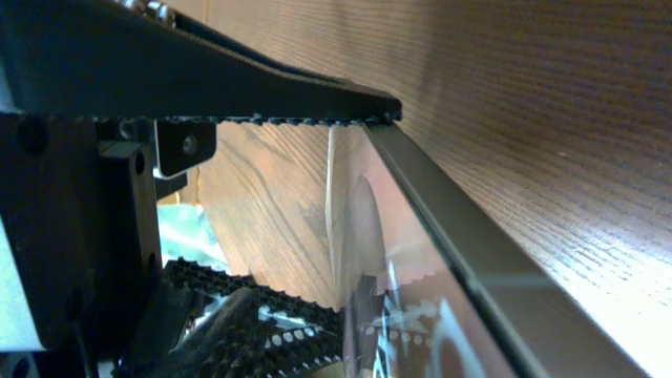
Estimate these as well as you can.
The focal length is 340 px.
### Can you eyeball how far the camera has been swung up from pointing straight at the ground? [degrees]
57

